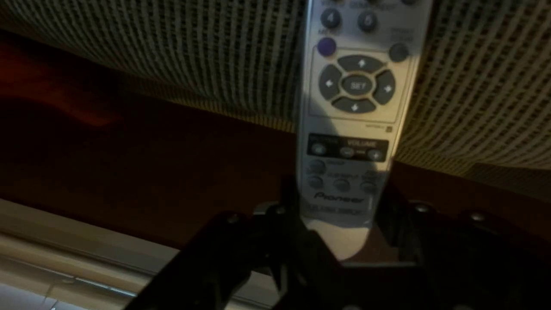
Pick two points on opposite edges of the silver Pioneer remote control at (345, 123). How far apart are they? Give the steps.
Actual size ≈ 4.1 cm
Edge pixels: (300, 118), (400, 131)
Apparent size = sqrt((400 - 300)^2 + (131 - 118)^2) = 101 px
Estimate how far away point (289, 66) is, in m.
0.156
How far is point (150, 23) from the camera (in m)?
0.149
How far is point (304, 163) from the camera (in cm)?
14.1
